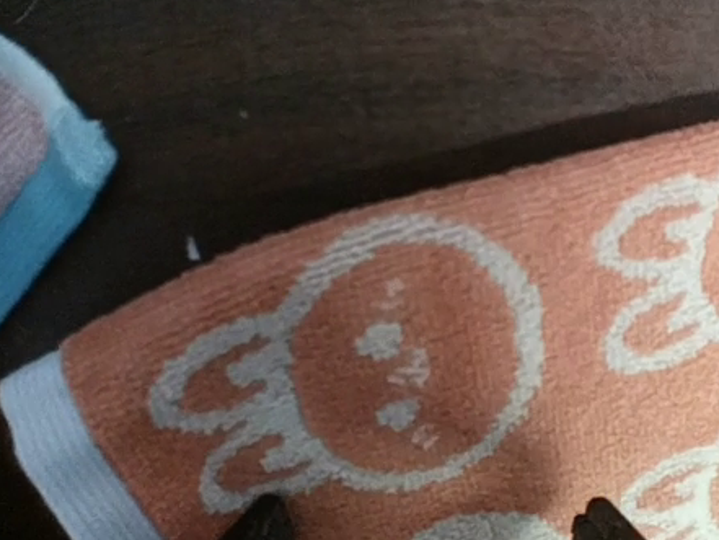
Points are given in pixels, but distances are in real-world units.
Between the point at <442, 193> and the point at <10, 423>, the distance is 9.0 cm.
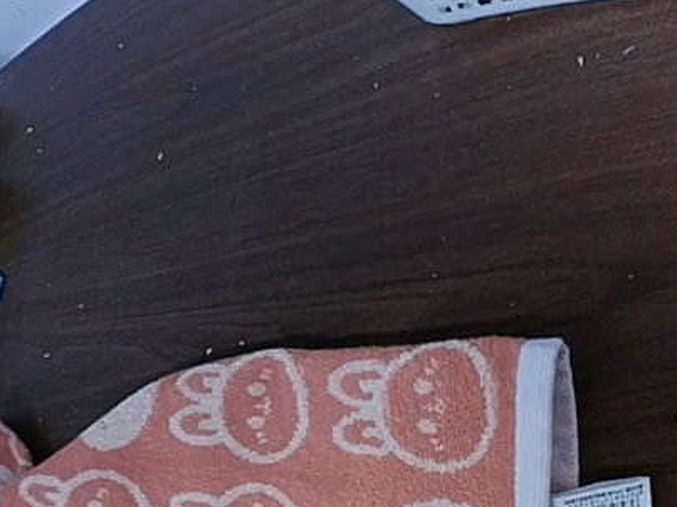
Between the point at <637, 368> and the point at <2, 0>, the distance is 76.5 cm.
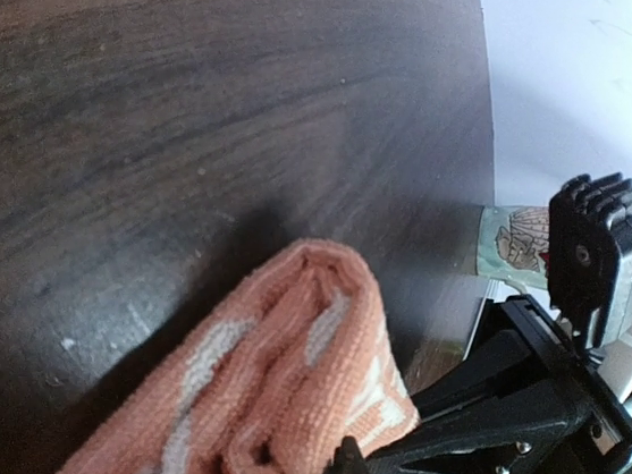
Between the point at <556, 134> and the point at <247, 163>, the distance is 45.7 cm.
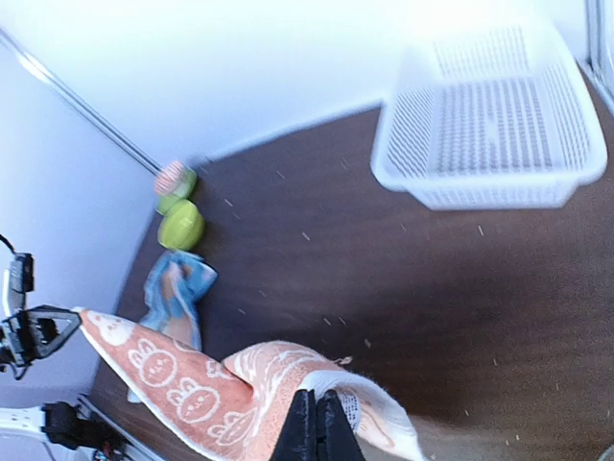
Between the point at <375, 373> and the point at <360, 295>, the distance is 10.5 cm.
